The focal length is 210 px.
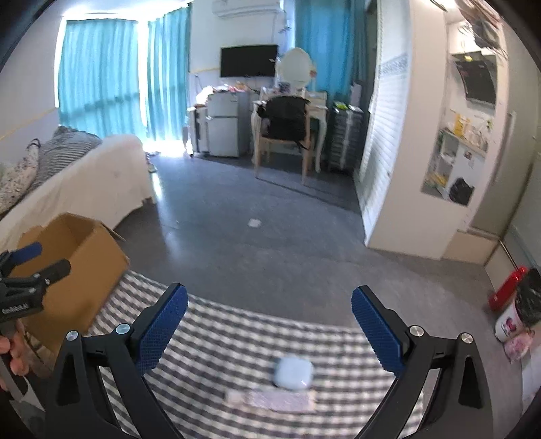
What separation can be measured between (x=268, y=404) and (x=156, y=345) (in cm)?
21.7

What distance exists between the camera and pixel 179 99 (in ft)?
8.149

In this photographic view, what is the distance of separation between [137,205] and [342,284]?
4.859 feet

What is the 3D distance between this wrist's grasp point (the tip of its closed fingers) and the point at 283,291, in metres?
0.868

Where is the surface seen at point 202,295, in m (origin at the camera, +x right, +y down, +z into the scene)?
(-0.317, 0.325, 0.909)

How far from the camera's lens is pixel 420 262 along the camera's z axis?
108.5 cm

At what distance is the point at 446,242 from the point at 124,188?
2.215 metres

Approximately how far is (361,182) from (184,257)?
1526 mm

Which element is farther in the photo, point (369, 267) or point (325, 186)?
point (325, 186)

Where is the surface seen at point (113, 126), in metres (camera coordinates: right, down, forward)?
(-2.305, -1.476, 2.157)

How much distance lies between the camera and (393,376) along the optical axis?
0.680 feet

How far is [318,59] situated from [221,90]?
3.895ft

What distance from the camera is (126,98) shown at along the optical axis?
7.161 feet

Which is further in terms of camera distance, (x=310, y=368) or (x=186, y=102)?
(x=186, y=102)

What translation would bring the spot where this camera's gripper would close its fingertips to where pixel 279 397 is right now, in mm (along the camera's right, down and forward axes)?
(12, 179, 68)

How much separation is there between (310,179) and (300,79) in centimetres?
118.4

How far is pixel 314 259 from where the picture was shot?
3.690 feet

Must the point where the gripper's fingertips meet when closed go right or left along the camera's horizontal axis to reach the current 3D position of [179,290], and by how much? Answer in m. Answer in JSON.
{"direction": "left", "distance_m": 0.048}

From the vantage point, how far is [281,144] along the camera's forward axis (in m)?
2.477

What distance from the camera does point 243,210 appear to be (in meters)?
1.491

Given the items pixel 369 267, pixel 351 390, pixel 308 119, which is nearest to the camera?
pixel 351 390

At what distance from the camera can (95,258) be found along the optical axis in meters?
0.291

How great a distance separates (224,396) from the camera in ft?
0.666

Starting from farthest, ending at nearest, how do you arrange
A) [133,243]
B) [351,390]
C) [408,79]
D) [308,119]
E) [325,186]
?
[325,186]
[308,119]
[133,243]
[408,79]
[351,390]

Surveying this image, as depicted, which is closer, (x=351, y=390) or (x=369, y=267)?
(x=351, y=390)

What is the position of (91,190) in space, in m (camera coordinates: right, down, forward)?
(-1.076, -0.216, 0.906)

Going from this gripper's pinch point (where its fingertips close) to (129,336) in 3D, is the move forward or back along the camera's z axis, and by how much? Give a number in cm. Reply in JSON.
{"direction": "back", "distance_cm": 7.2}
